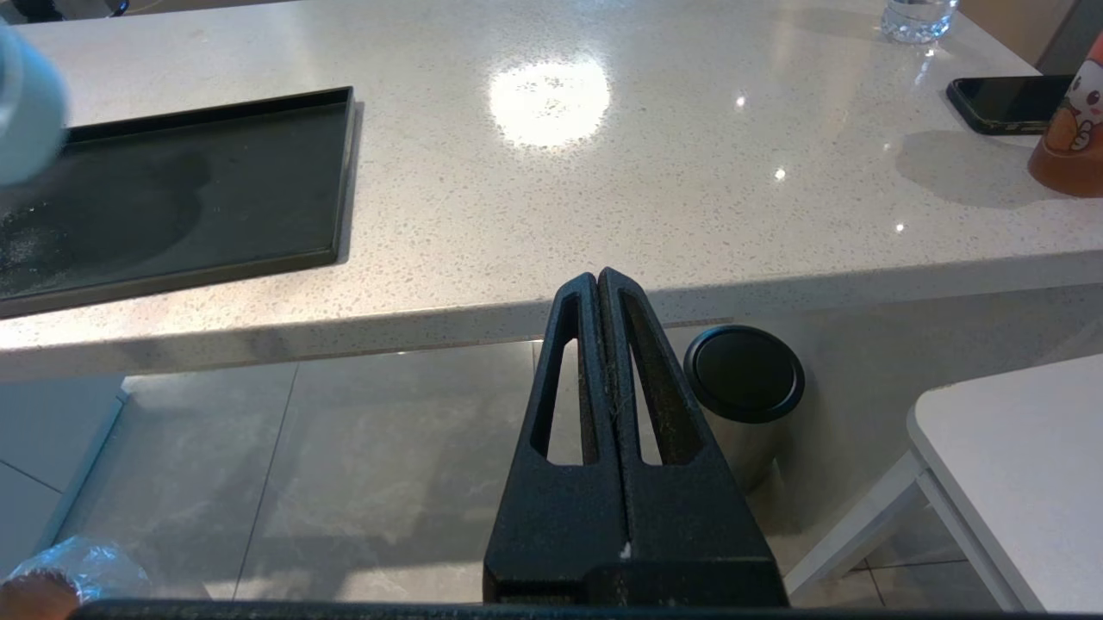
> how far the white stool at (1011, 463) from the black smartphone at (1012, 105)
Best guess: 0.314 m.
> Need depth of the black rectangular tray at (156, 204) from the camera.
The depth is 0.468 m.
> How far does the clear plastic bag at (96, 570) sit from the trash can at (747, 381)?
It's about 1.074 m.
